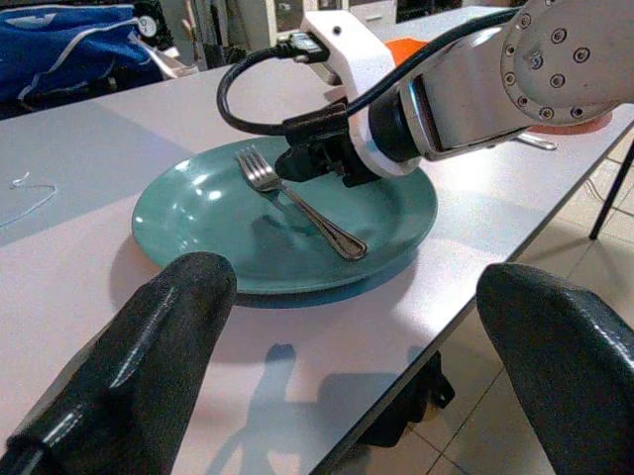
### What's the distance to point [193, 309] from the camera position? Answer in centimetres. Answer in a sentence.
In camera coordinates, point [193, 309] has a depth of 7.8 cm.

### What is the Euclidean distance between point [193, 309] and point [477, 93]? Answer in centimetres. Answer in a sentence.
In the real scene, point [193, 309] and point [477, 93] are separated by 17.0 cm, point to point.

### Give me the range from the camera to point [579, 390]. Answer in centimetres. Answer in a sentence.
The distance between the lens and point [579, 390] is 6.7 cm.

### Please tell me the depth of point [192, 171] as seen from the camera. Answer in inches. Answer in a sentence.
The range from the camera to point [192, 171] is 13.6 in.

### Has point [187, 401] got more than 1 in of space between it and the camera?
Yes

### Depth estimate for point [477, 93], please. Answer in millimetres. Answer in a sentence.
The camera sees point [477, 93] at a depth of 189 mm.

